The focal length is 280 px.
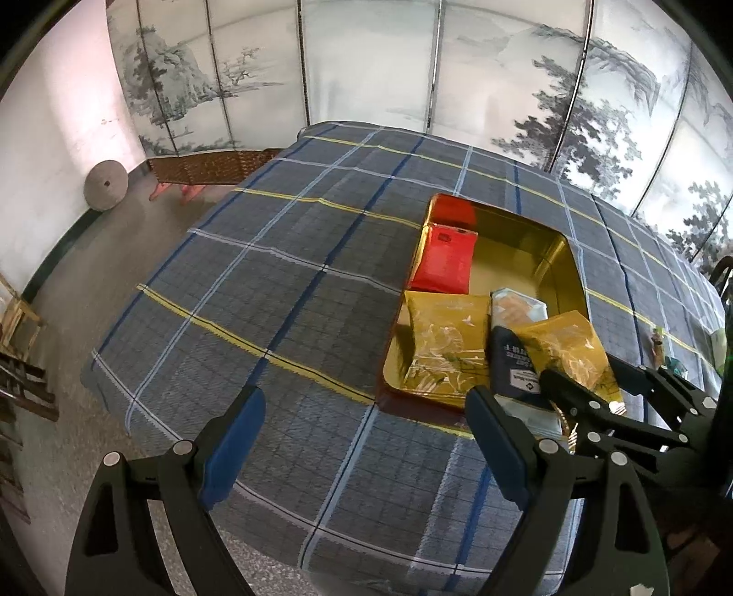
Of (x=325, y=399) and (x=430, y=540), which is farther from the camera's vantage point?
(x=325, y=399)

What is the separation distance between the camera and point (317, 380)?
223 mm

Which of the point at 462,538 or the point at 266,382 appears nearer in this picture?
the point at 462,538

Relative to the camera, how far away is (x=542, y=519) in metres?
0.041

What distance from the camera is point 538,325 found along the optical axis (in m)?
0.168

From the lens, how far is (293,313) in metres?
0.261

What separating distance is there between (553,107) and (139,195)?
9.206 feet

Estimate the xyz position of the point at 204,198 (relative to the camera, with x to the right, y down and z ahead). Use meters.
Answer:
(-1.055, -0.743, 1.525)

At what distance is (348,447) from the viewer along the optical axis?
19.3cm

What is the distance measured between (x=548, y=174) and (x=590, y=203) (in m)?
0.115

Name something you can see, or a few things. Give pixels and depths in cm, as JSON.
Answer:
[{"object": "dark blue packet", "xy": [512, 366], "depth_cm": 16.6}, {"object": "red packet", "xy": [441, 266], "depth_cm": 27.7}, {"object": "gold tin tray", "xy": [561, 257], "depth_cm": 27.4}, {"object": "yellow packet", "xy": [446, 339], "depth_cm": 19.2}]

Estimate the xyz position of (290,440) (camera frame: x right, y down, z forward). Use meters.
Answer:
(-0.057, 0.098, 0.194)

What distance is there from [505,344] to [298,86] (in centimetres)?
121.2

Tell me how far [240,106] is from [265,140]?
0.232m

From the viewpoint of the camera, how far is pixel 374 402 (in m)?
0.214

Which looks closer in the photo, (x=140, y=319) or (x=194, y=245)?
(x=140, y=319)

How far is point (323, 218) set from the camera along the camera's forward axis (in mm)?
342

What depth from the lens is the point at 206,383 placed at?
0.217 meters
